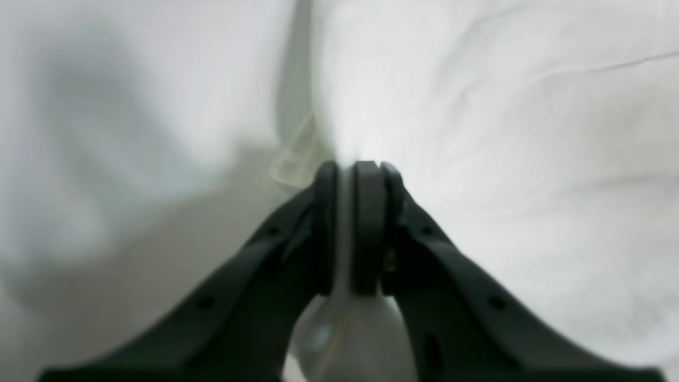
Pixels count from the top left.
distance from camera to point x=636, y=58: 17 cm
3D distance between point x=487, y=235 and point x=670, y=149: 12 cm
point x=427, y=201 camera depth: 14 cm
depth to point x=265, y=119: 14 cm
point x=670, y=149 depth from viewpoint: 16 cm
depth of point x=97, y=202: 14 cm
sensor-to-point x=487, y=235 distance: 14 cm
